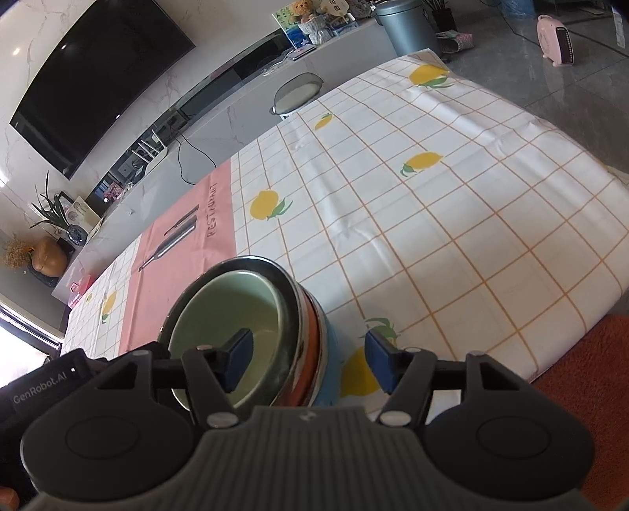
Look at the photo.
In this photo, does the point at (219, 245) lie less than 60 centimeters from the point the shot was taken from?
Yes.
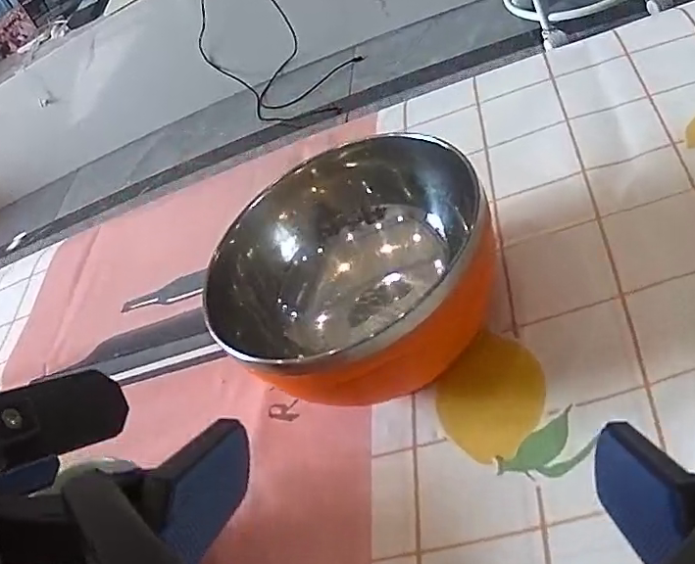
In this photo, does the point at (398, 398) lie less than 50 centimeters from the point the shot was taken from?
Yes.
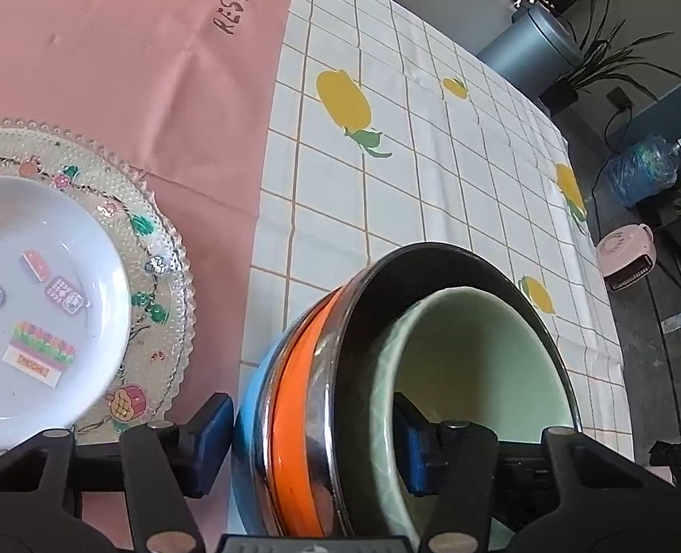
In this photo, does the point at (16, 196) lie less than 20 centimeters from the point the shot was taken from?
Yes.
